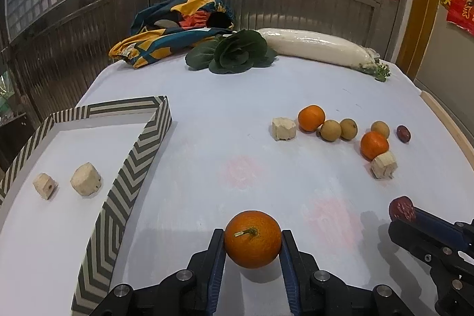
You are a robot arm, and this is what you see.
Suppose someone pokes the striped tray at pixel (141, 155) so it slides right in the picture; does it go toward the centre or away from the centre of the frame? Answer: Toward the centre
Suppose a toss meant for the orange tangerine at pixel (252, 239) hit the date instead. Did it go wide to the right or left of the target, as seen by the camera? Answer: Right
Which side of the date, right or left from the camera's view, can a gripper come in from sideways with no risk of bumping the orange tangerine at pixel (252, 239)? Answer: Right
